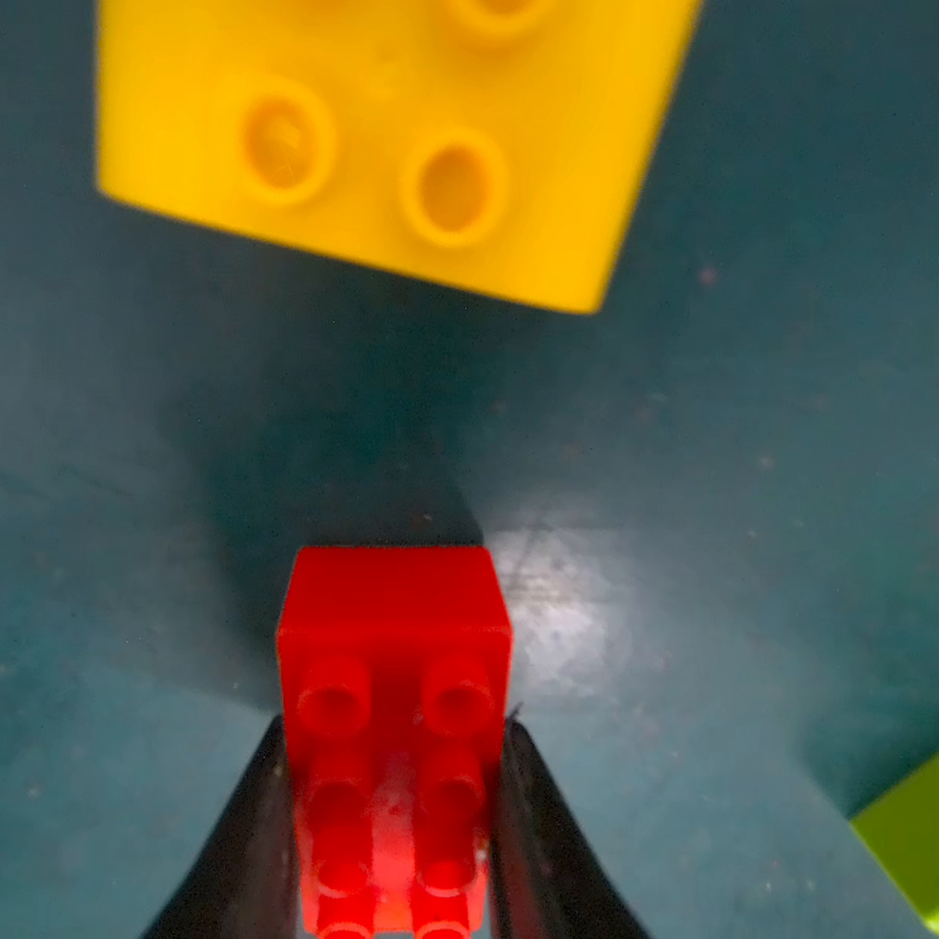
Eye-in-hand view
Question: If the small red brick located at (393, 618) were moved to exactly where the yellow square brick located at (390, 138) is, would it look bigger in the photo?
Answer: yes

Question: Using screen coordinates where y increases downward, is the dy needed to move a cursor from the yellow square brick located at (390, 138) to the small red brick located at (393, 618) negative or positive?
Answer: positive

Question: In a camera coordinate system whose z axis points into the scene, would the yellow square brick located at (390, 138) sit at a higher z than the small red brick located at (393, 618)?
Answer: no

